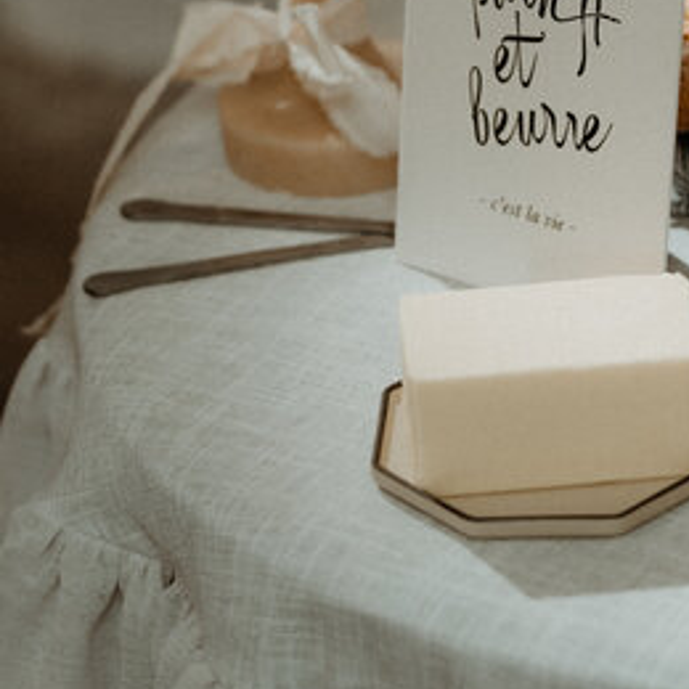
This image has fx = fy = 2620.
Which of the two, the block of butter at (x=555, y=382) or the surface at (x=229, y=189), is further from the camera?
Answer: the surface at (x=229, y=189)
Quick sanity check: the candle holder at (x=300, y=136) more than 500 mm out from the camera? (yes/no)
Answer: yes
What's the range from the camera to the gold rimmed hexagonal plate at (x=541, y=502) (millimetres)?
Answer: 978 mm or so.
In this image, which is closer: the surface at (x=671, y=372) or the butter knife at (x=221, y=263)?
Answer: The surface at (x=671, y=372) sits closer.
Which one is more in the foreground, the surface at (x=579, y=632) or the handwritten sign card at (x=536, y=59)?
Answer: The surface at (x=579, y=632) is the nearer one.
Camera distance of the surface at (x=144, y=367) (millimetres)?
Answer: It's roughly 1086 mm from the lens.
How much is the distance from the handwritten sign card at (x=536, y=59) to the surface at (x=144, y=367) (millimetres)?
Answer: I get 207 mm.
